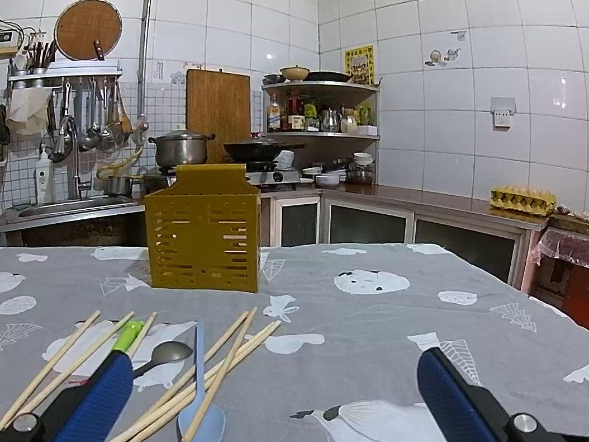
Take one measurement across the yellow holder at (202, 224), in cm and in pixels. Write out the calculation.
Physical span ≈ 15.3 cm
Edge pixels: (146, 228), (259, 228)
Span in the image = 259 − 146 = 113 px
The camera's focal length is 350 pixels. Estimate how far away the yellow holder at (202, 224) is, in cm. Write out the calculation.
Depth = focal length × physical span / span in the image = 350 × 15.3 / 113 = 47.4 cm
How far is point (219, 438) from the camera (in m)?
0.199
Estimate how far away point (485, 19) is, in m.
1.308
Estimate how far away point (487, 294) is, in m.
0.429
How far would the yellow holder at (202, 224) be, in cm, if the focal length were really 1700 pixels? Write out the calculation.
Depth = focal length × physical span / span in the image = 1700 × 15.3 / 113 = 230.2 cm
